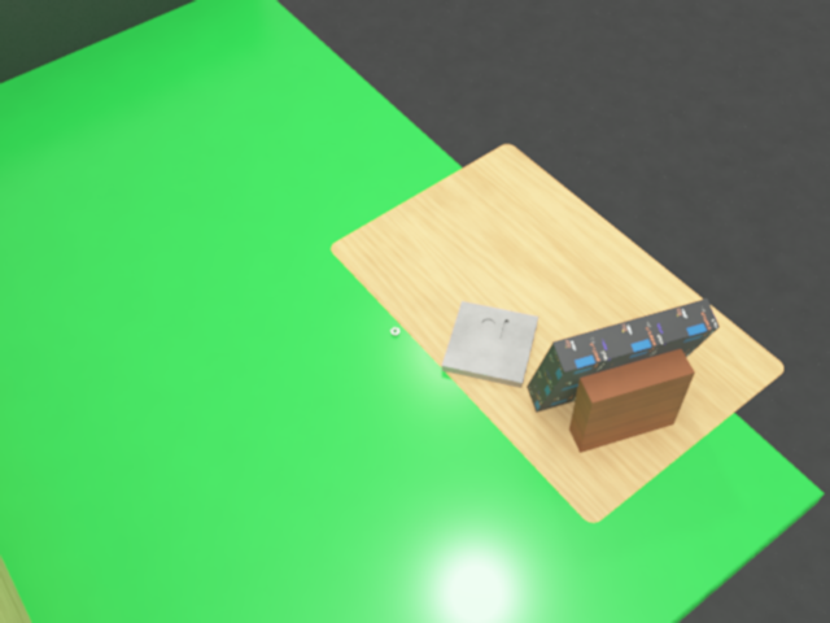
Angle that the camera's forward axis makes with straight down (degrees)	37
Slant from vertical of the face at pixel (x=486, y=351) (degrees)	90
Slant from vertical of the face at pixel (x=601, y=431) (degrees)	0
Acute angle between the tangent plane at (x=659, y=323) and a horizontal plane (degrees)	16
